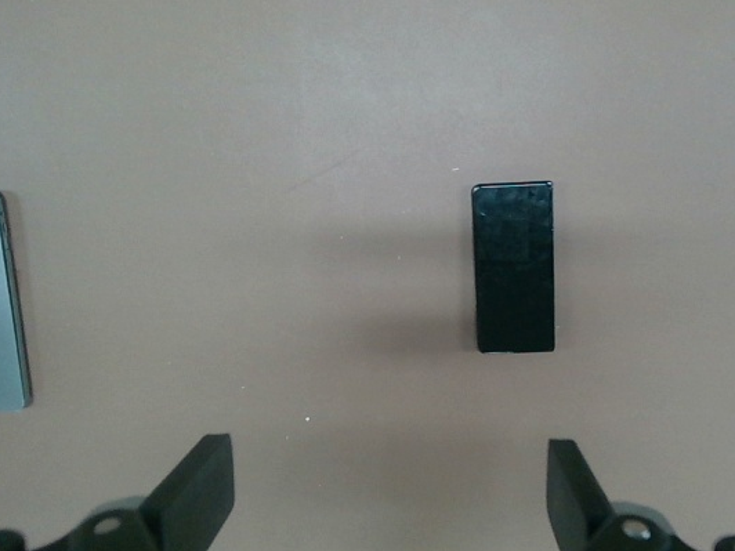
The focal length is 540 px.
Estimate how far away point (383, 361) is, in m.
0.51
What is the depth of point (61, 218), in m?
0.48
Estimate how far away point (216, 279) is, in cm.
49.5
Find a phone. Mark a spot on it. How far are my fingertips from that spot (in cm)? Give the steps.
Where the fingertips would meet: at (395, 450), depth ≈ 16.4 cm
Phone: at (7, 379), depth ≈ 50.6 cm
Ahead = object depth − fingertip depth = 50.6 − 16.4 = 34.2 cm
Right of the fingertips ≈ -39.3 cm
Down from the fingertips ≈ 5.8 cm
Total distance = √(ahead² + right² + down²) = √(34.2² + (-39.3)² + 5.8²) = 52.4 cm
